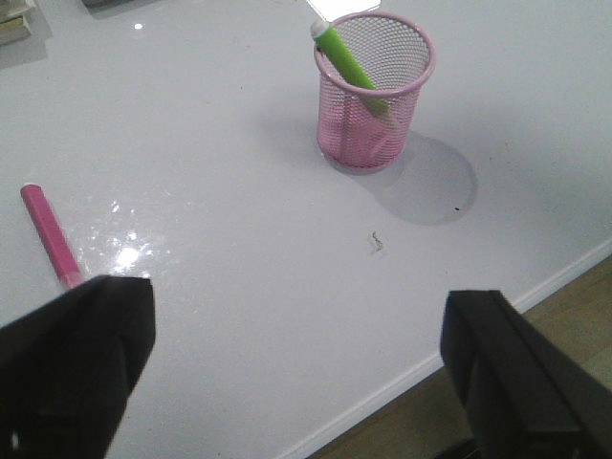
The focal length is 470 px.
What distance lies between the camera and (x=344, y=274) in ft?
1.189

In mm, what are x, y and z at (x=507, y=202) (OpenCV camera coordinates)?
(169, -5, 397)

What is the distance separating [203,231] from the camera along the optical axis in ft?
1.248

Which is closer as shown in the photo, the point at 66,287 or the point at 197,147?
the point at 66,287

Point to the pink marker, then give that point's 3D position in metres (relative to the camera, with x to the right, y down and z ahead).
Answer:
[51, 234], at (-0.197, 0.020, 0.363)

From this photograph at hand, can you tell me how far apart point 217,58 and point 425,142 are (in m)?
0.226

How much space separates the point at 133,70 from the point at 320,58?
0.227 m

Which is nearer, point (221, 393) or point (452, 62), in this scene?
point (221, 393)

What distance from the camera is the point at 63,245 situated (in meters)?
0.362

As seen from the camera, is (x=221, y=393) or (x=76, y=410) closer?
(x=76, y=410)

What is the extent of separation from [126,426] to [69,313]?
262mm

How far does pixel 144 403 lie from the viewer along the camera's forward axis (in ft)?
1.032

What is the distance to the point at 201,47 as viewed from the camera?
1.607 ft

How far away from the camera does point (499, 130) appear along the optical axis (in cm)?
43.6

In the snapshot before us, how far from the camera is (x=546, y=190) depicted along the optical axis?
40.3 centimetres

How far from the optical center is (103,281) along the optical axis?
0.330 feet

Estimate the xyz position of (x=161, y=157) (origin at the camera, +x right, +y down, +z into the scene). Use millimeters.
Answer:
(-130, -45, 418)

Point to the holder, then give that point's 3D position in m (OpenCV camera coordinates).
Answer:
[373, 91], at (0.046, -0.081, 0.324)

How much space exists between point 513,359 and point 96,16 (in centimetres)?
55.5
